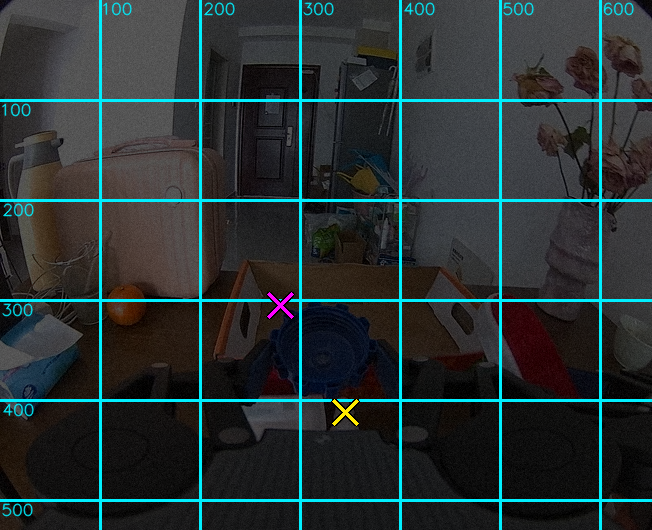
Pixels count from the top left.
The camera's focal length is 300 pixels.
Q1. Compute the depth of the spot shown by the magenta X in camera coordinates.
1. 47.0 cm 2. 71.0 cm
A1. 1.

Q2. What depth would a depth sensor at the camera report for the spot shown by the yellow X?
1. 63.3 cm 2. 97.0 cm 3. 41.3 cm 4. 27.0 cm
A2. 4.

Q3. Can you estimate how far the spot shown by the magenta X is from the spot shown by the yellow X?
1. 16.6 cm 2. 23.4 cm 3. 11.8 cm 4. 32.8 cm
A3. 2.

